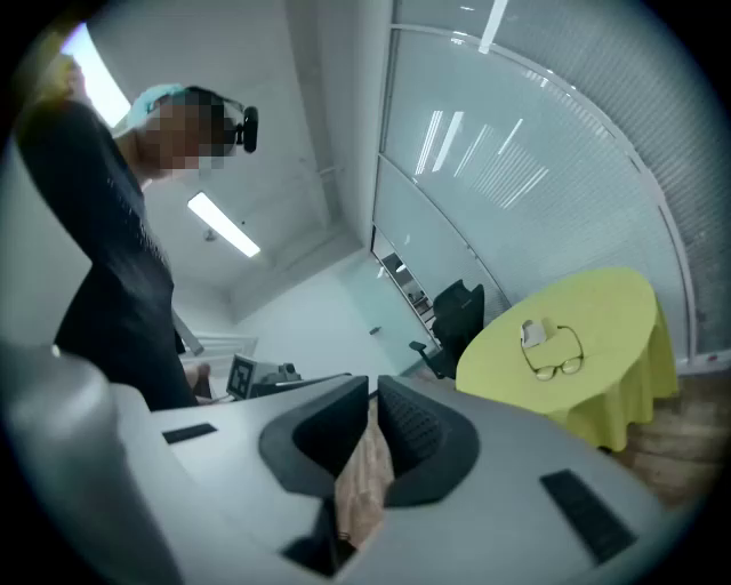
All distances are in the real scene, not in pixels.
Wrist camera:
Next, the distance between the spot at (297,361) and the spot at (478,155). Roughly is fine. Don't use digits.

Three hundred thirty-two centimetres.

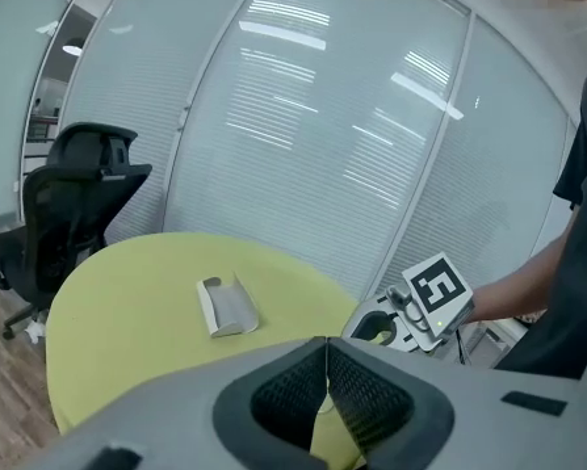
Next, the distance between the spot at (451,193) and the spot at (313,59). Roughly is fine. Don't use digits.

Eighty-nine centimetres.

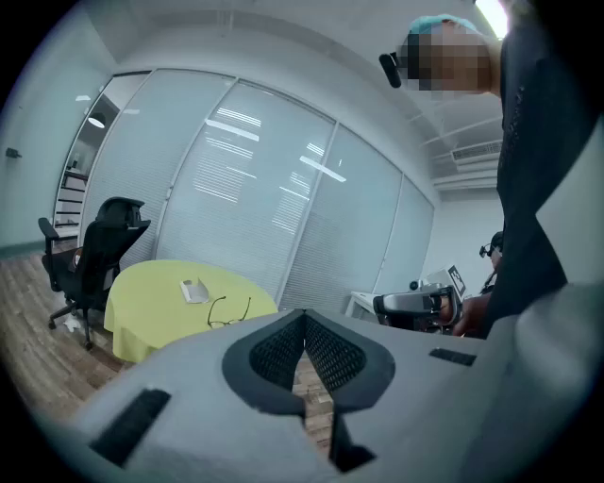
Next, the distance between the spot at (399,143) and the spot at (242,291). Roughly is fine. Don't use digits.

Two hundred fifty-four centimetres.

